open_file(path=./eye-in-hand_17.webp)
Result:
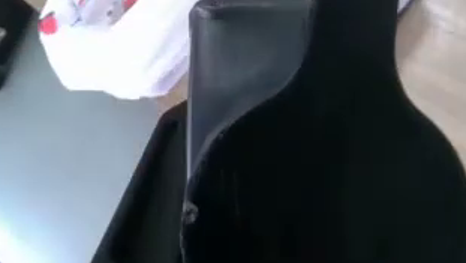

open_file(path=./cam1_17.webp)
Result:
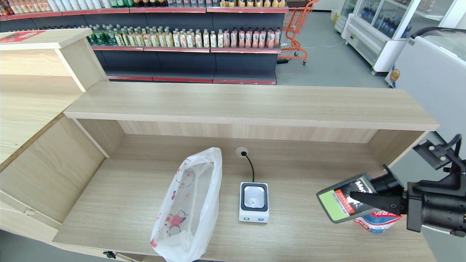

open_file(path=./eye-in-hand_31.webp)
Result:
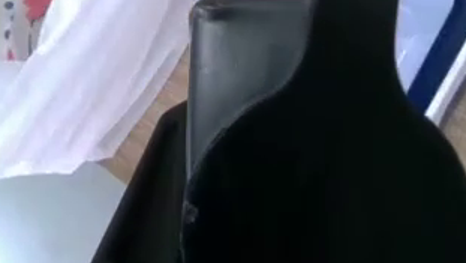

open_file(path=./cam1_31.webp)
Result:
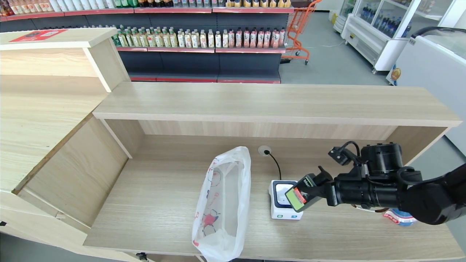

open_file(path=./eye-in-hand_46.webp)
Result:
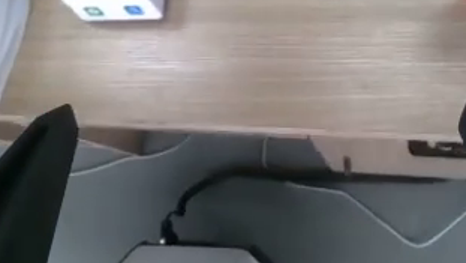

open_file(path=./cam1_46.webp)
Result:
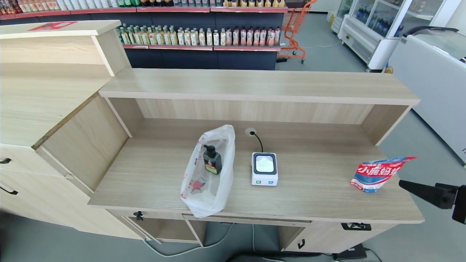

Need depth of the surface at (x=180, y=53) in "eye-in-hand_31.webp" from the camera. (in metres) Its depth is about 0.32 metres.
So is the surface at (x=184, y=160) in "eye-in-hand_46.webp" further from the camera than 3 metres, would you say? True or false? false
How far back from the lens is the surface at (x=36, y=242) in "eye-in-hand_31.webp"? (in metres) Close to 1.37 metres.
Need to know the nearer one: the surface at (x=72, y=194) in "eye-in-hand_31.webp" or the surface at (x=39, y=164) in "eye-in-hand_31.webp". the surface at (x=39, y=164) in "eye-in-hand_31.webp"
